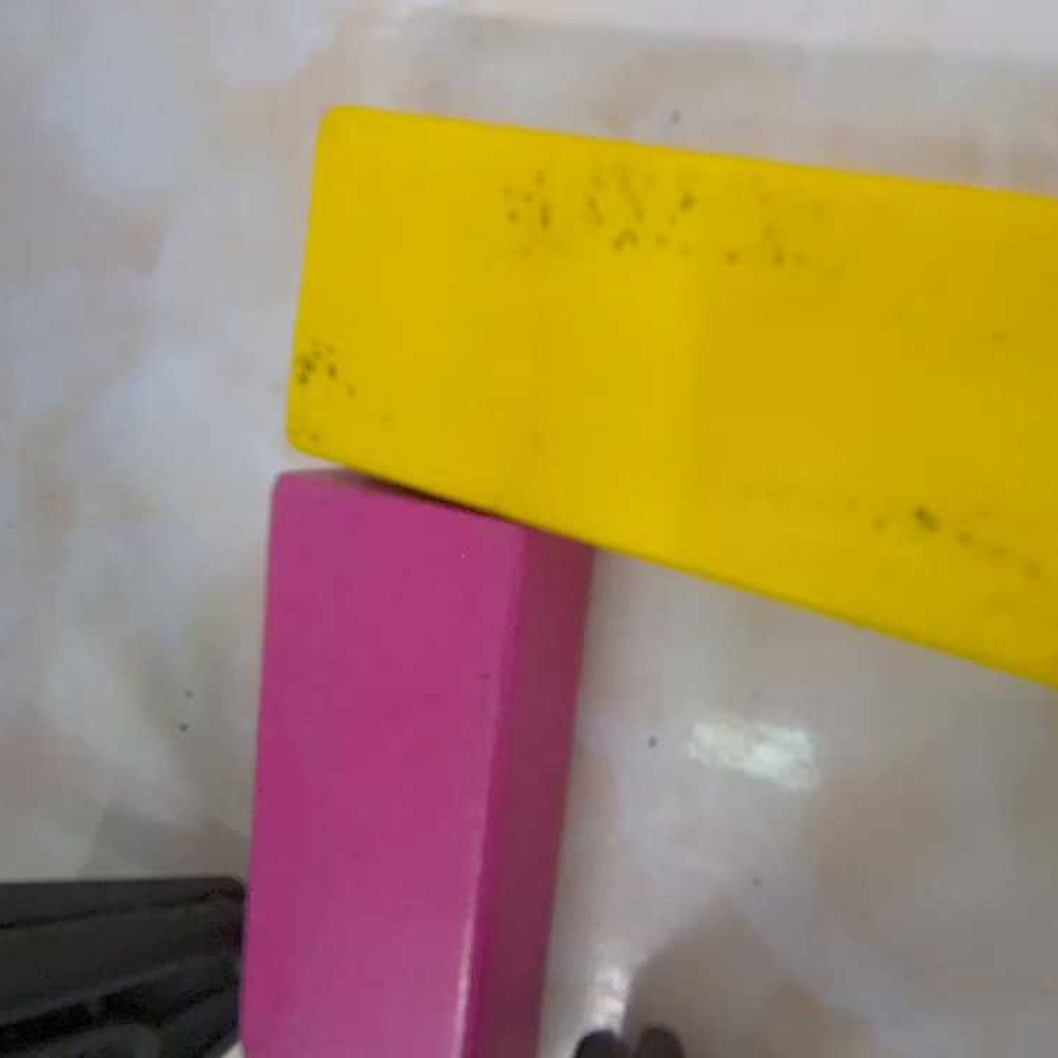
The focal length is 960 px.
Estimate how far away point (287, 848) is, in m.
0.10
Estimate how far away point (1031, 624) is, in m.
0.07
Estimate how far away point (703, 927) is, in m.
0.10
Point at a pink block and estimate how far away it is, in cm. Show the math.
Location: (424, 600)
Edges: (254, 806), (558, 840)
Size in the image = sqrt((558 - 254)**2 + (840 - 806)**2) = 306 px
Physical size ~ 3.0 cm
Distance = focal length * physical size / size in the image = 960 * 3.0 / 306 = 9.4 cm
